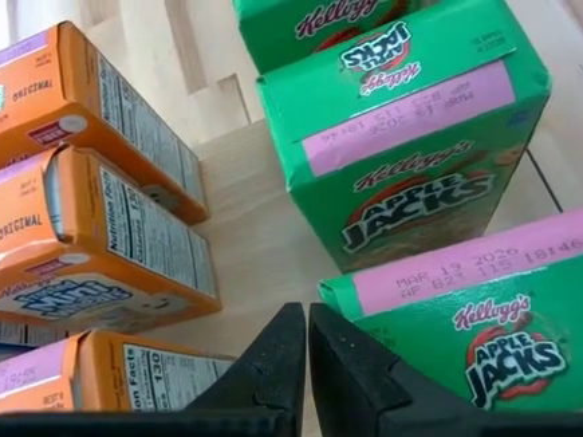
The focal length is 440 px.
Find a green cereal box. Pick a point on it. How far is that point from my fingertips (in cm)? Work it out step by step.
Where the fingertips would meet: pixel (307, 321), depth ≈ 11.0 cm
Green cereal box: pixel (404, 111), depth ≈ 11.3 cm
Forward = object depth - fingertip depth = 11.3 - 11.0 = 0.3 cm
Right of the fingertips ≈ 2.6 cm
Down from the fingertips ≈ -5.4 cm
Total distance = √(forward² + right² + down²) = √(0.3² + 2.6² + (-5.4)²) = 6.0 cm
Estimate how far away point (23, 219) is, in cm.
13.9
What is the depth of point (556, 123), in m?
0.26
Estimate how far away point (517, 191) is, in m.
0.21
